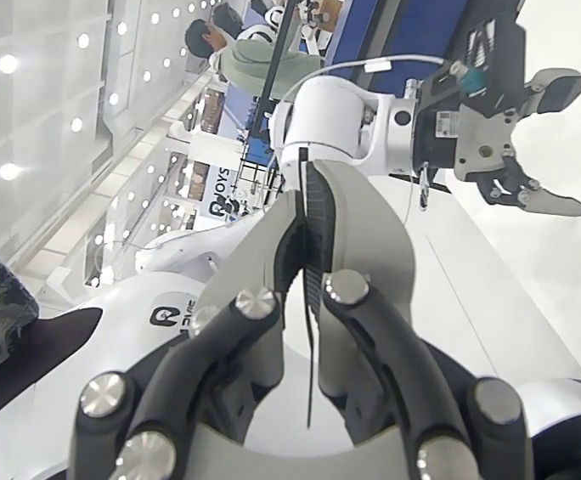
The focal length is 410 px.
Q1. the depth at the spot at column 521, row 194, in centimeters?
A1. 34.3 cm.

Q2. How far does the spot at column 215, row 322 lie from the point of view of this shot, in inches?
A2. 3.3 in.

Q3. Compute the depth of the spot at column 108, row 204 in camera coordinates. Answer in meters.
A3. 5.841 m.

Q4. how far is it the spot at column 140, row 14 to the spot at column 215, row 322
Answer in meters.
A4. 6.976 m.

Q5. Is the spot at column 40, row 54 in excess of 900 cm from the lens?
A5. No.

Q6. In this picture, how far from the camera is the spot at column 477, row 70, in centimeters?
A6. 27.2 cm.

